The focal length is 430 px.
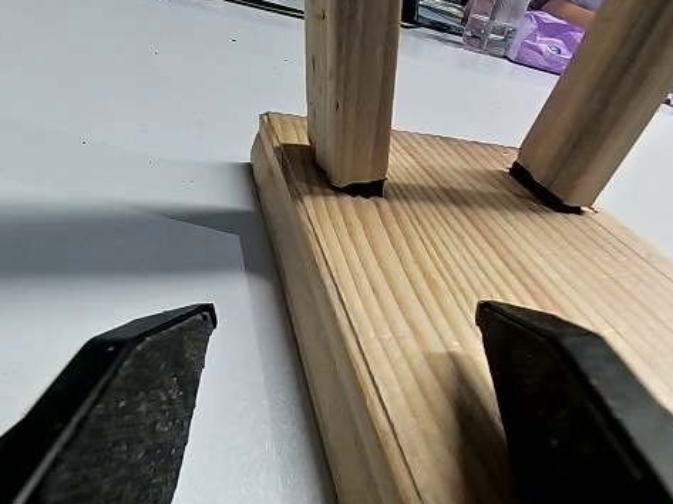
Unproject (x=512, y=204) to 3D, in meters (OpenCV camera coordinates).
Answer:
(0.076, -0.020, 0.189)

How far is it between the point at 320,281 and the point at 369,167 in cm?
6.3

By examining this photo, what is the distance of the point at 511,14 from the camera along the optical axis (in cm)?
70.8

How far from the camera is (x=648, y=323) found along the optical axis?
0.13 meters

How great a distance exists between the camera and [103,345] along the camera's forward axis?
66 millimetres

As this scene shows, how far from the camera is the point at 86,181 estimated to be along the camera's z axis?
15.5cm

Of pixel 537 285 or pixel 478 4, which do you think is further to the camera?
pixel 478 4

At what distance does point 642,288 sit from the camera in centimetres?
14.6

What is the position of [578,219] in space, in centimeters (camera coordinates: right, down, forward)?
(10.6, -1.4, 19.2)

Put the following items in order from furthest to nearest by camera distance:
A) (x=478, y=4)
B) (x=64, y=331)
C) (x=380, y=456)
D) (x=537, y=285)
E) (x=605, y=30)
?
(x=478, y=4) → (x=605, y=30) → (x=537, y=285) → (x=64, y=331) → (x=380, y=456)

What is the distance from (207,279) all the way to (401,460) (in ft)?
0.26

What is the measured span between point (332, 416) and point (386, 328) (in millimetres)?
25

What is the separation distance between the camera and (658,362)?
116 millimetres

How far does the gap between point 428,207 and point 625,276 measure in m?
0.07

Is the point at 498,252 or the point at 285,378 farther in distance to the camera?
the point at 498,252

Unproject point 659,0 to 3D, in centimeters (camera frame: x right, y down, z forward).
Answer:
(11.0, -8.6, 15.5)

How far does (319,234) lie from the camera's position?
0.13 meters

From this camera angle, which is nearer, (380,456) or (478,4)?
(380,456)

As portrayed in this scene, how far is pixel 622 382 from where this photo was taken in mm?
59

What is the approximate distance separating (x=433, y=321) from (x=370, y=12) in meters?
0.10

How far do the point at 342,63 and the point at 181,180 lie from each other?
76 millimetres

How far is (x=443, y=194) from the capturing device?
18.1 centimetres

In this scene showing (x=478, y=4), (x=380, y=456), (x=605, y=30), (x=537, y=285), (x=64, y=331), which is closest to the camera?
(x=380, y=456)
